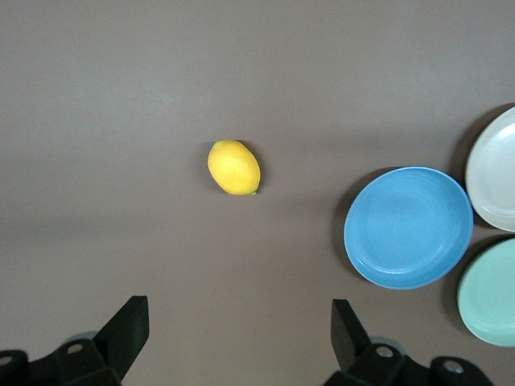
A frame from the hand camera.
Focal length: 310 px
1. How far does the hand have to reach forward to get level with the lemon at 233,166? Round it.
The along-axis distance from the fingertips to the lemon at 233,166 works out to 10 in.
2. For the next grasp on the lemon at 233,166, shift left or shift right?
The lateral correction needed for the lemon at 233,166 is to the left.
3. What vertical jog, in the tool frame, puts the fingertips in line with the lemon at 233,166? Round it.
For the arm to point straight at the lemon at 233,166, its up/down shift in the end effector's frame is 3 in up.
